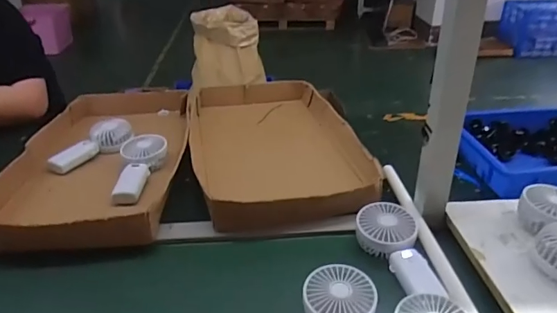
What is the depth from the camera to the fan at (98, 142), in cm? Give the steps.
Edge pixels: (47, 162), (131, 127)
Physical size across the view ≈ 19.1 cm
Size in pixels = √((131 - 47)² + (162 - 127)²) = 91 px
Focal length ≈ 440 px
Depth = focal length × physical size / size in pixels = 440 × 19.1 / 91 = 92.4 cm
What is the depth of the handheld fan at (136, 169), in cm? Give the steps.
Edge pixels: (146, 134), (133, 204)
Physical size across the view ≈ 13.4 cm
Size in pixels = √((146 - 133)² + (204 - 134)²) = 71 px
Depth = focal length × physical size / size in pixels = 440 × 13.4 / 71 = 83.0 cm
